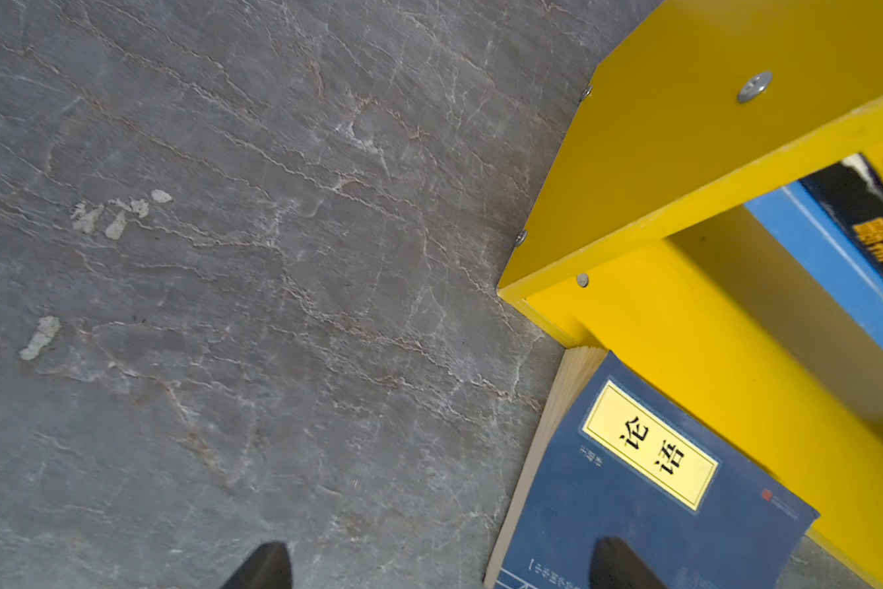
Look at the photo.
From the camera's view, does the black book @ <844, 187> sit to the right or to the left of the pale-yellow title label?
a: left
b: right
b
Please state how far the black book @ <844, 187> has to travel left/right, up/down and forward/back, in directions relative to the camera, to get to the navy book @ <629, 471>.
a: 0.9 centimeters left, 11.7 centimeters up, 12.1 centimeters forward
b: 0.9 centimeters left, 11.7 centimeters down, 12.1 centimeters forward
b
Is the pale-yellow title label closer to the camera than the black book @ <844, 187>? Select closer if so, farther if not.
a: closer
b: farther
b
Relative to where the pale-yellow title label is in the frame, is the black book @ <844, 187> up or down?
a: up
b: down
a
